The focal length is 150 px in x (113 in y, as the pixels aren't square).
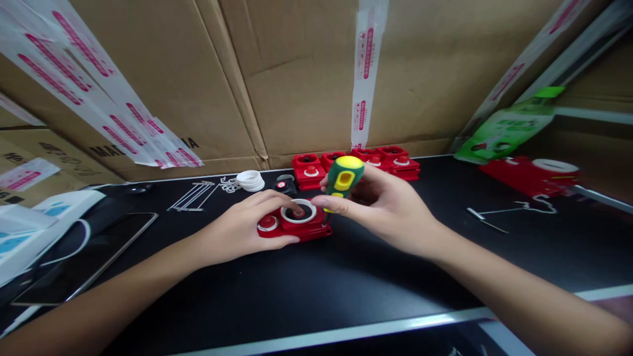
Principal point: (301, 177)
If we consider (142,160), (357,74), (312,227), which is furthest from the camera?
(142,160)

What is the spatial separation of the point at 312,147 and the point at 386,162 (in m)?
0.190

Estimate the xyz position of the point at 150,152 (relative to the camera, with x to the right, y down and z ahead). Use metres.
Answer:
(-0.358, -0.079, 0.366)

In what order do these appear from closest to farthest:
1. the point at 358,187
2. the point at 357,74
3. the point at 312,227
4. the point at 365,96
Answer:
the point at 358,187
the point at 312,227
the point at 357,74
the point at 365,96

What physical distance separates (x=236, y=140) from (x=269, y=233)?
0.292m

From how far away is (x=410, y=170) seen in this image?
0.365m

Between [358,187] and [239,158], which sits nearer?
[358,187]

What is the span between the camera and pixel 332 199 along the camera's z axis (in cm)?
14.5

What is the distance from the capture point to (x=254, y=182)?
35.7cm

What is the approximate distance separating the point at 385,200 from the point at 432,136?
1.463 ft

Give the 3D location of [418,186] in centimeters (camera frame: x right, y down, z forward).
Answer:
(26.7, 2.6, 35.1)

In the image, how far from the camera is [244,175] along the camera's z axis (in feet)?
1.163

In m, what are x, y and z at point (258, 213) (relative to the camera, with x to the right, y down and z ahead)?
(-0.055, 0.060, 0.197)

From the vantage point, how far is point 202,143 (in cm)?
36.9

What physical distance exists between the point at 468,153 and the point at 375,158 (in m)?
0.283

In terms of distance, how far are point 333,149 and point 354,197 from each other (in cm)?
27.4

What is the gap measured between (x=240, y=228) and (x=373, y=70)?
0.421 meters

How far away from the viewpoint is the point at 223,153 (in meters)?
0.401

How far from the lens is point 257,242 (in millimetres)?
194

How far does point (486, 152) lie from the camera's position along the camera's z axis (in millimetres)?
389

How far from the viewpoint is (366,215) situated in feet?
0.455

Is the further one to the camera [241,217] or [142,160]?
[142,160]
